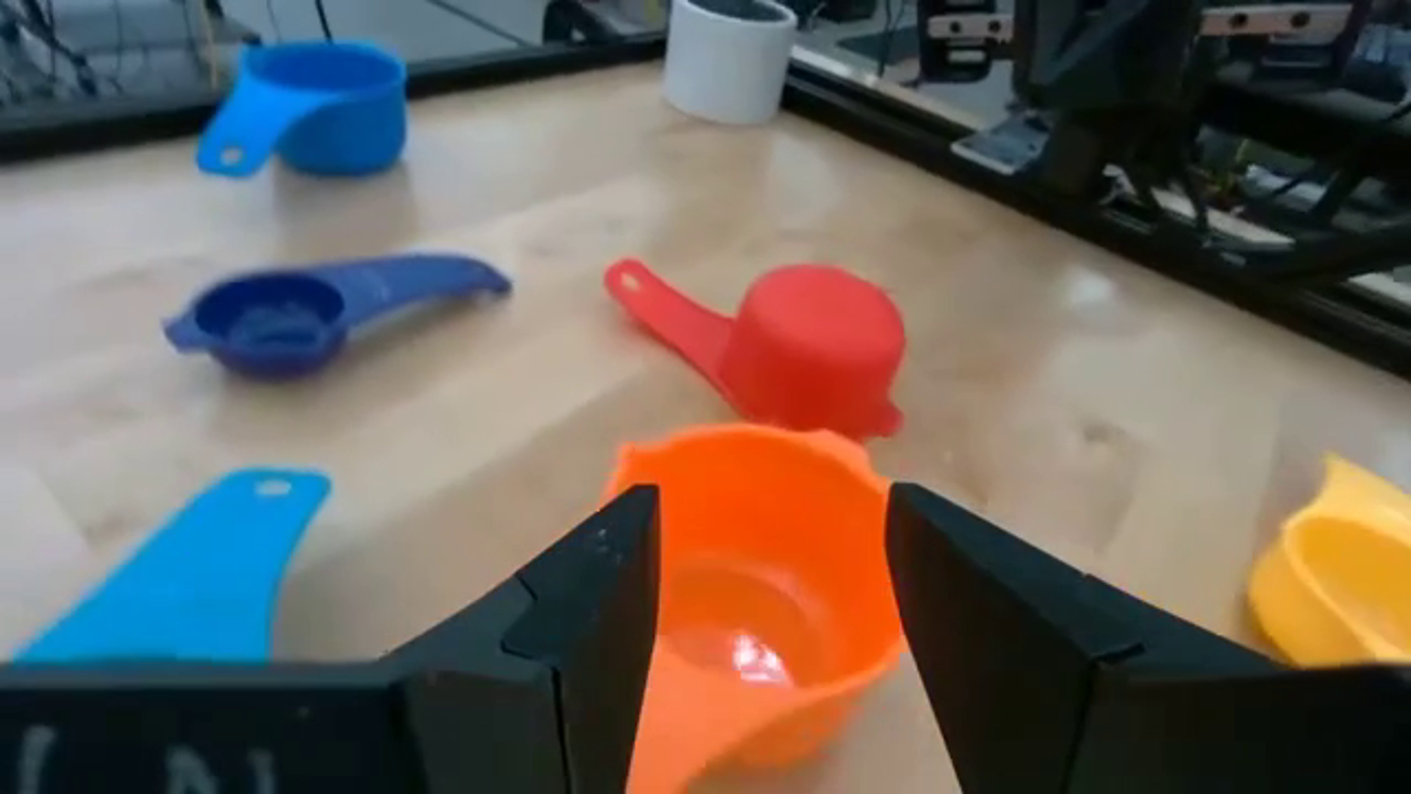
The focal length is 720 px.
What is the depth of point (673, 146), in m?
0.50
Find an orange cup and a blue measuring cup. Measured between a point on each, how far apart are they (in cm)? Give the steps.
Orange cup: pixel (777, 620), depth ≈ 22.4 cm
Blue measuring cup: pixel (316, 102), depth ≈ 34.7 cm
Difference in the image plane ≈ 30.4 cm
Depth difference = 34.7 - 22.4 = 12.3 cm
Total distance = √(difference in the image plane² + depth difference²) = √(30.4² + 12.3²) = 32.8 cm
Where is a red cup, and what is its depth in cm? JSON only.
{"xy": [801, 360], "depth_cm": 27.7}
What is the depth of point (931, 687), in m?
0.09
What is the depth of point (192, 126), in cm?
39.7
